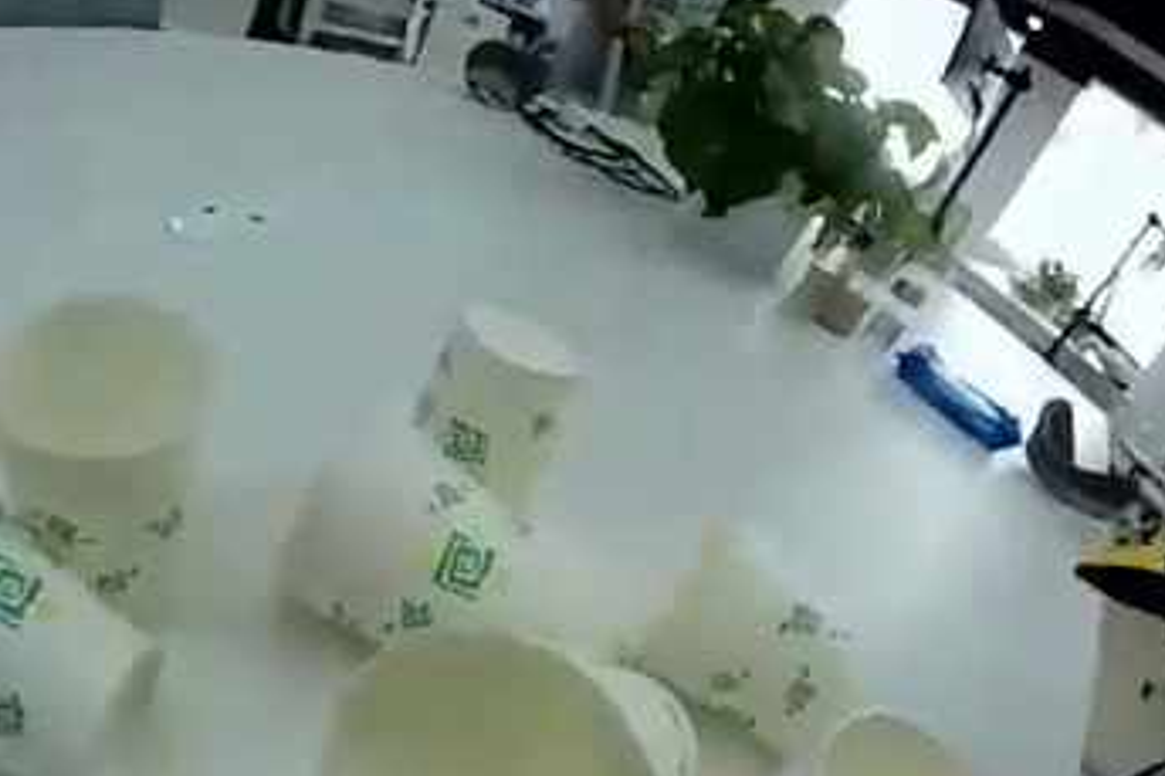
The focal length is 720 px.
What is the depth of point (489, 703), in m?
0.124
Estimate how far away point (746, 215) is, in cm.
80.4
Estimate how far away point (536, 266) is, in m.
0.550
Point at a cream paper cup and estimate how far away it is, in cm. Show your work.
Position in the image: (739, 645)
Edge pixels: (719, 709), (798, 595)
Span in pixels = √((798 - 719)² + (709 - 595)²) = 139 px
True span ≈ 4.9 cm
Depth = focal length × true span / span in pixels = 720 × 4.9 / 139 = 25.4 cm
